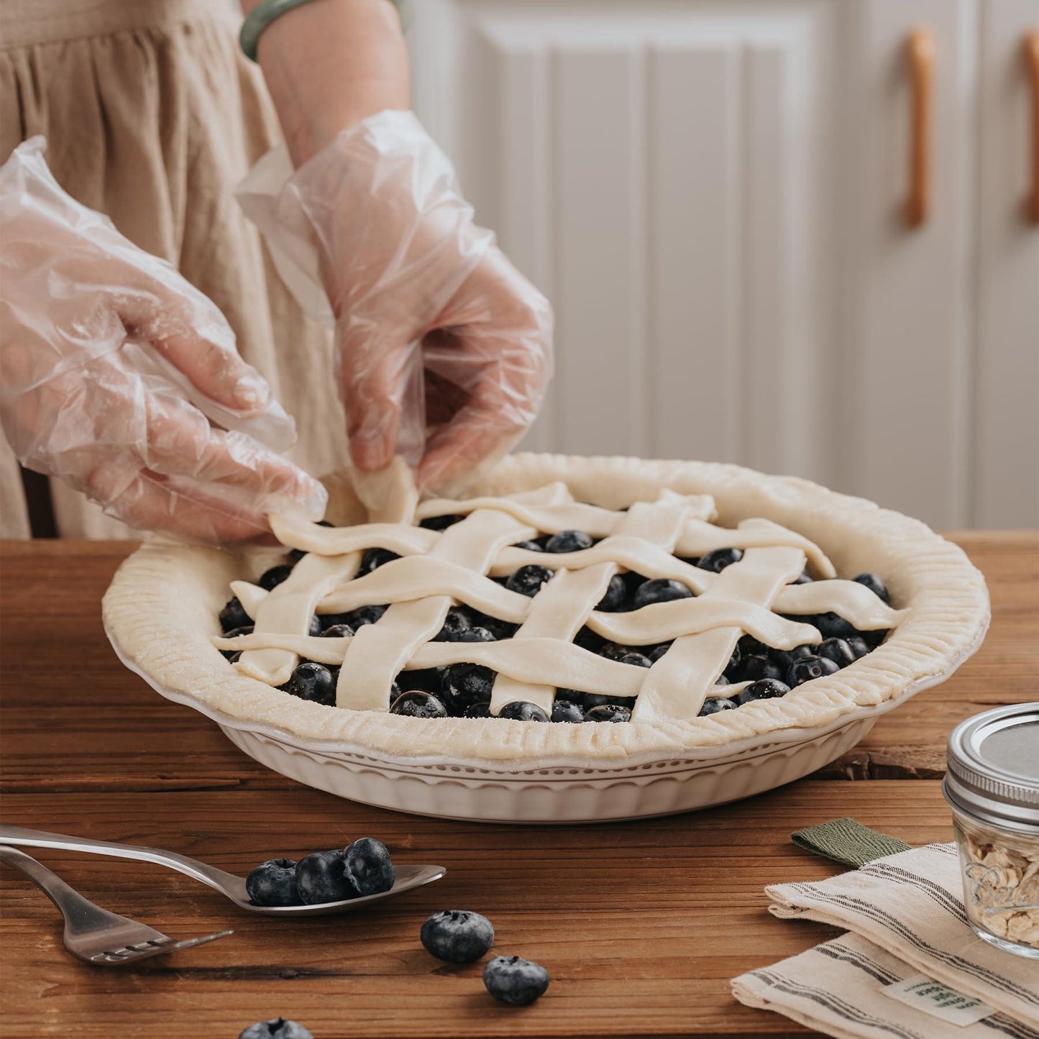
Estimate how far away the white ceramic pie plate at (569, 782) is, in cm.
68.0
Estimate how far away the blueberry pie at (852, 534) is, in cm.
75.7
